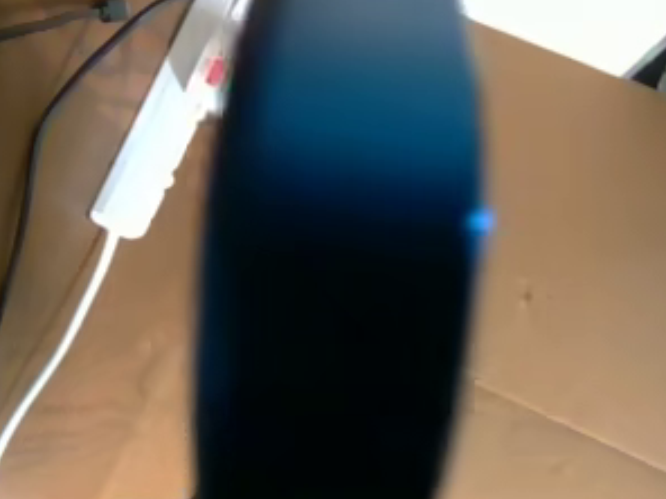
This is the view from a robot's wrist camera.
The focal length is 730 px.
camera-to-surface at <10, 457> distance - 53.2 centimeters
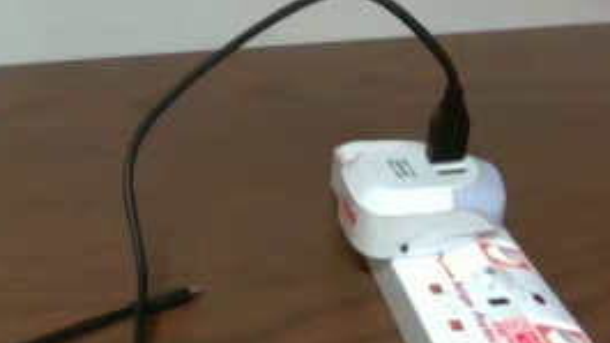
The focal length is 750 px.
camera-to-surface at <245, 88> distance - 55.1 centimeters
